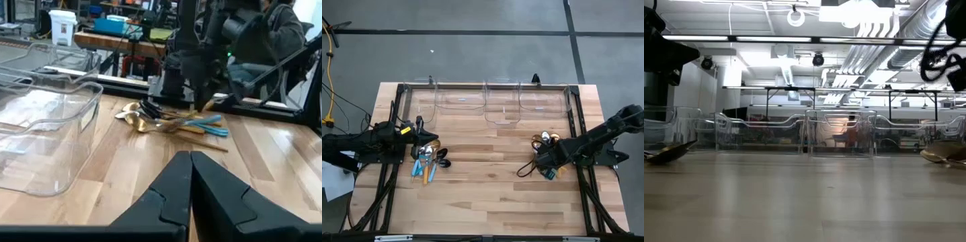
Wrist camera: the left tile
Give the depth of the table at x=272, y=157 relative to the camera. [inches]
The depth is 22.3 in.
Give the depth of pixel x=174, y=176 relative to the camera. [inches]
The depth is 3.2 in.
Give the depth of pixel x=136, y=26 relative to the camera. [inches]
The depth is 79.5 in.
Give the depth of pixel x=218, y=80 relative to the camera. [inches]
The depth is 21.8 in.
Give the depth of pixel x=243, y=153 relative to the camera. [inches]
The depth is 22.3 in.
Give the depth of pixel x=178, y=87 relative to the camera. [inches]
The depth is 29.4 in.
